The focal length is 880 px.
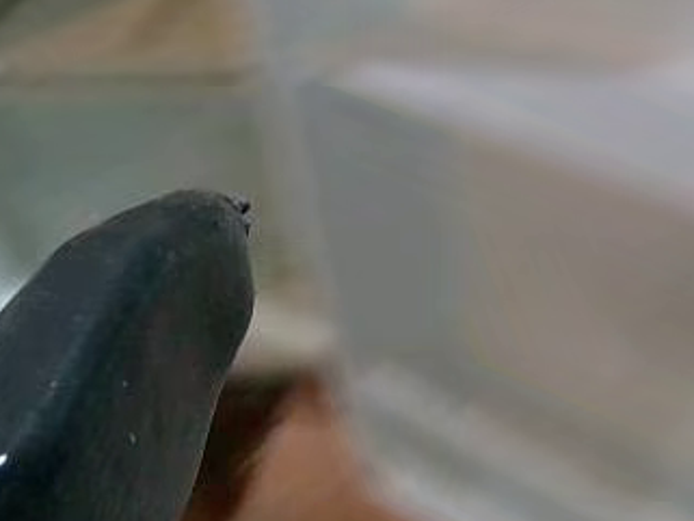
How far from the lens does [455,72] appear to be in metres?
0.40

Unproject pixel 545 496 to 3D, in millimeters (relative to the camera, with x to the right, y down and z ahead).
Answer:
(119, 141, 523)

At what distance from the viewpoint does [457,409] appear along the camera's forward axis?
546 millimetres

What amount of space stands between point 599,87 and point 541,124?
32 millimetres

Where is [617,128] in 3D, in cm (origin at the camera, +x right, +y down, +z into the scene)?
(11.2, -5.4, 34.9)

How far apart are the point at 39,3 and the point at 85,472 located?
89.0 cm

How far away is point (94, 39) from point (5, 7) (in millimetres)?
130

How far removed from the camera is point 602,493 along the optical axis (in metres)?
0.51

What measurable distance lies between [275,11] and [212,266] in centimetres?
34.4

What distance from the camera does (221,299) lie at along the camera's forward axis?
0.312ft

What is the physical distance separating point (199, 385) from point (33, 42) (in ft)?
2.65

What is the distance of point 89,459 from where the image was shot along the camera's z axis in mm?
68

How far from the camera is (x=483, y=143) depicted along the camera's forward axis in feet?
1.23

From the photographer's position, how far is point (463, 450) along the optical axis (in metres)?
0.54

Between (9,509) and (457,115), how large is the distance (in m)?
0.34

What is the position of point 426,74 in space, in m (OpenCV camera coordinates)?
(0.037, -0.087, 0.404)

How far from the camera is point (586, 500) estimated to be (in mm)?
509

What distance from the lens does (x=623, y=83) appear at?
0.36m
